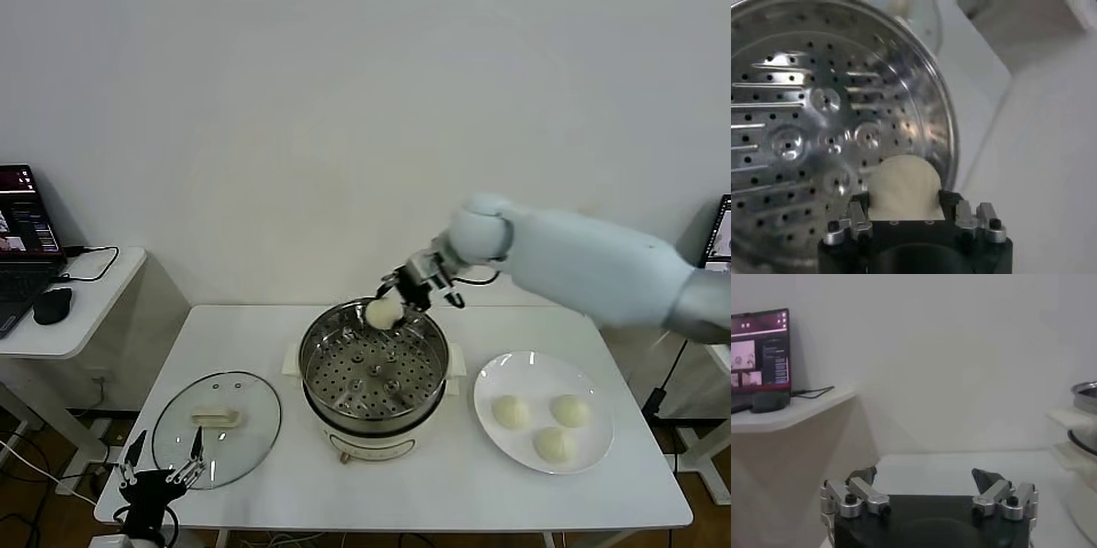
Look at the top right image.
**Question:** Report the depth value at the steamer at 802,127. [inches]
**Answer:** The camera is 11.2in from the steamer at 802,127.

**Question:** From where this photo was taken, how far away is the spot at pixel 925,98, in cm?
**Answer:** 35.1cm, roughly.

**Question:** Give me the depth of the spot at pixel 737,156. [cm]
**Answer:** The depth is 24.3cm.

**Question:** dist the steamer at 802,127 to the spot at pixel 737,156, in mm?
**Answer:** About 75mm.

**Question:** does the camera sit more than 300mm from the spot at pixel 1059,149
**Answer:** yes

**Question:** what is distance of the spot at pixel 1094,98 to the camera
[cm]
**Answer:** Close to 53.5cm.

